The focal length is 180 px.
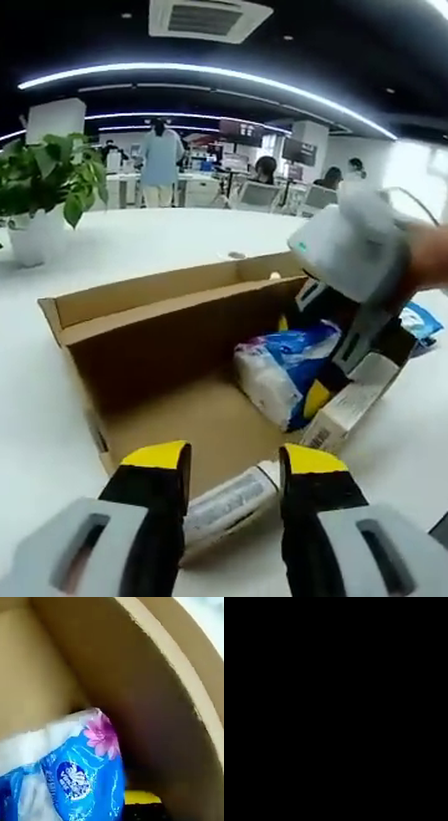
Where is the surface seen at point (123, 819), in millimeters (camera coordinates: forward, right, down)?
(81, 10, 56)

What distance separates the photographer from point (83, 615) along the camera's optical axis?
0.340ft

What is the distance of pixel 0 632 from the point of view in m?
0.145

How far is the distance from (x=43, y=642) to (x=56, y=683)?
47mm

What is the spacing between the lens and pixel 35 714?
12.9 cm

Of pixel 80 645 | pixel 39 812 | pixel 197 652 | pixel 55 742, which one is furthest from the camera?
pixel 197 652

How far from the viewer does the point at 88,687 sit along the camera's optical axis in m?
0.141

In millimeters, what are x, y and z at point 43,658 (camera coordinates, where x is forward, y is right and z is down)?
(148, -60, -46)

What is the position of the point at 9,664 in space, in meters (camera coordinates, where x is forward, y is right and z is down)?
(0.135, -0.087, -0.040)

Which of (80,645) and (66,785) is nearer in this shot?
(66,785)

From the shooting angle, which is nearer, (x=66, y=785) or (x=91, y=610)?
(x=66, y=785)

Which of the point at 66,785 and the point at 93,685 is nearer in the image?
the point at 66,785

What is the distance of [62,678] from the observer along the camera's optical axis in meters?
0.147

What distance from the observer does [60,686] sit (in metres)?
0.144

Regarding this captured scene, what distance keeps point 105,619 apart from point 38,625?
0.106 m

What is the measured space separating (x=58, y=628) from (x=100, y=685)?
0.065 metres

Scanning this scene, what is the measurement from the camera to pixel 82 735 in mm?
93

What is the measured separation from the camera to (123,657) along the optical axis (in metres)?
0.095

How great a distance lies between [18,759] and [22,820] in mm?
32

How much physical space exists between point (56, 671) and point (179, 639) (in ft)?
0.484

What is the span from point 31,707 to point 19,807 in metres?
0.084

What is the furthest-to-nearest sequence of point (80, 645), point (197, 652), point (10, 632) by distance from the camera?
point (197, 652), point (10, 632), point (80, 645)

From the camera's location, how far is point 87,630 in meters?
0.109
